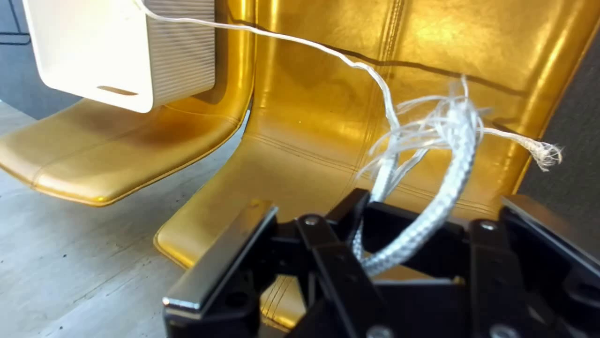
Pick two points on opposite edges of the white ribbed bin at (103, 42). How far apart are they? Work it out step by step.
True size ≈ 33.4 cm
Edges: (35, 56), (214, 56)
Size in pixels = 214 − 35 = 179 px
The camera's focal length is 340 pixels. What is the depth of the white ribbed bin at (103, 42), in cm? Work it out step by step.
Distance = focal length × true size / size in pixels = 340 × 33.4 / 179 = 63.4 cm
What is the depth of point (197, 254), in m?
0.413
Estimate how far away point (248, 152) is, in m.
0.584
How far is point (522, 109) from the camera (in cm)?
42.8
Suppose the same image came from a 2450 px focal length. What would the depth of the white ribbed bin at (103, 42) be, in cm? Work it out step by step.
Distance = focal length × true size / size in pixels = 2450 × 33.4 / 179 = 457.2 cm
